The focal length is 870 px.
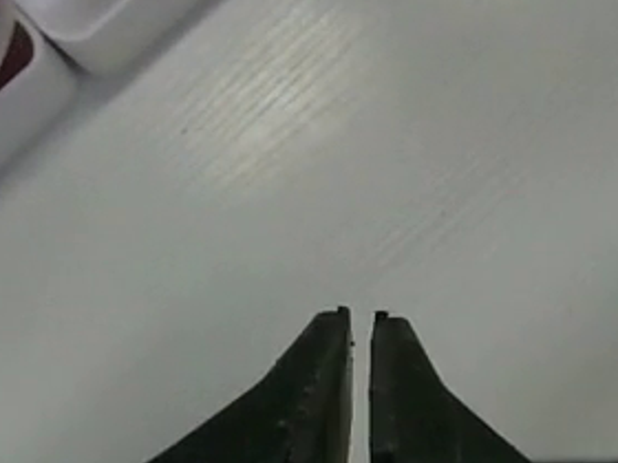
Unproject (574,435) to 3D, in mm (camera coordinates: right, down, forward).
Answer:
(105, 81, 333)

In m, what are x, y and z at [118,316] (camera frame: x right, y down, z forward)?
(-0.068, 0.030, 0.319)

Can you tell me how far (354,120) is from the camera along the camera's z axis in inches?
12.78

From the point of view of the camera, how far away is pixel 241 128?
1.054 ft

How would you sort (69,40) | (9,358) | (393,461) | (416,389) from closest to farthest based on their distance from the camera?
(393,461) < (416,389) < (69,40) < (9,358)

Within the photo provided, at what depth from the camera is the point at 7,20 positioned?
8.17 inches

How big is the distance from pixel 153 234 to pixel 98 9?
0.08 m

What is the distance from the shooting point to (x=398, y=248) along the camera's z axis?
1.071 feet

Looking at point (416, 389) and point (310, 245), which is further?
point (310, 245)

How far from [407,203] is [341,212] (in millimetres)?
25

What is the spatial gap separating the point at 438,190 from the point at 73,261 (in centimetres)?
13.5

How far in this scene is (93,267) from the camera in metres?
0.32

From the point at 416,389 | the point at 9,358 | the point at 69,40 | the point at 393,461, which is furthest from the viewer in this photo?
the point at 9,358

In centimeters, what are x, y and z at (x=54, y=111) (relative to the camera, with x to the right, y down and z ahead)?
(-8.6, -4.1, 30.4)

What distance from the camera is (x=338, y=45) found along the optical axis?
32.4 cm

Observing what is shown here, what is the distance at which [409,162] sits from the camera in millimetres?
326

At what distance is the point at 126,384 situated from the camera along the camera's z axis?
31.9 centimetres

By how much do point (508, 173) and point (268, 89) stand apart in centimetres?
9.7

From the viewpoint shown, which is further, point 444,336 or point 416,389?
point 444,336

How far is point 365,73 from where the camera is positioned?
1.066 feet

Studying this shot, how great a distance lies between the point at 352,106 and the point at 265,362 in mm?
100

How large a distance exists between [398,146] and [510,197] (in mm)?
48
